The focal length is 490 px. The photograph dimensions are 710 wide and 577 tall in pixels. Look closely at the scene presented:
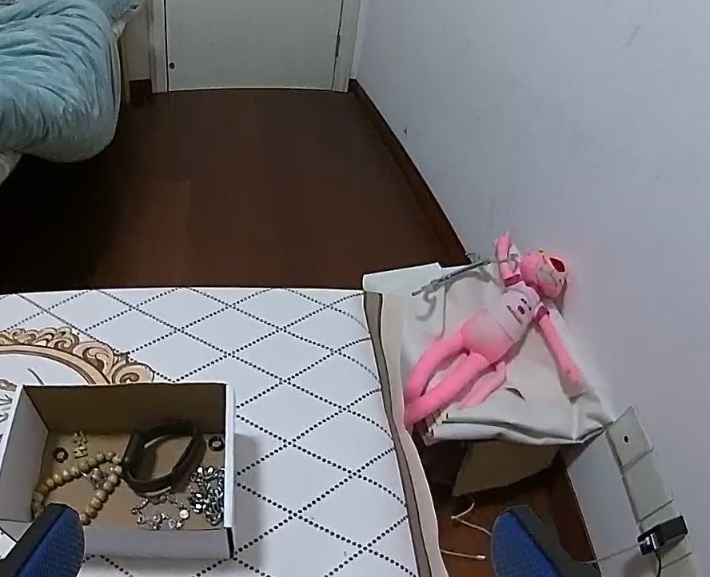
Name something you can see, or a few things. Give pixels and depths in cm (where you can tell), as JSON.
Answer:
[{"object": "white cardboard box", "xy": [13, 444], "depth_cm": 29.3}, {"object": "wooden bead bracelet", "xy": [71, 476]}, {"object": "black band", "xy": [163, 456]}, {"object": "power strip", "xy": [675, 544], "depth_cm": 54.7}, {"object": "pink plush toy", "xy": [499, 328], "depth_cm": 86.0}, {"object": "patterned table", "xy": [291, 464], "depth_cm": 39.6}]

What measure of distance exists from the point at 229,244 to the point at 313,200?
344 millimetres

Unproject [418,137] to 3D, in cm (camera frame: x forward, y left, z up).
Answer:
(160.5, -22.1, 50.9)

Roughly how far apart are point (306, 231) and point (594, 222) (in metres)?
0.833

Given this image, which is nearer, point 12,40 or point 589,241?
point 589,241

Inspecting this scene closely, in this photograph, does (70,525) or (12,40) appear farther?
(12,40)

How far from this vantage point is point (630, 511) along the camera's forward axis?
0.662 meters

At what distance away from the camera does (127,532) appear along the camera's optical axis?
26.8 centimetres

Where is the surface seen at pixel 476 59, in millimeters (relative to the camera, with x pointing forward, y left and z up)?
(1137, -321, 587)

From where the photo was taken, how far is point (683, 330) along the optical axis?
1.951ft

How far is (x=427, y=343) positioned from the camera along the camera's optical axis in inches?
34.32

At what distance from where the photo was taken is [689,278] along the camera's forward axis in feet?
1.915

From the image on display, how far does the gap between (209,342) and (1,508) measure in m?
0.263

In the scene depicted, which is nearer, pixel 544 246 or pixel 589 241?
pixel 589 241

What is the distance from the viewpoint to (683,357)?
59.3 cm

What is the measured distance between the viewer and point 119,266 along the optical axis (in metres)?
1.187

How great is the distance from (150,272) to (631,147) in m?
1.101

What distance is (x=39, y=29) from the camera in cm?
108.6
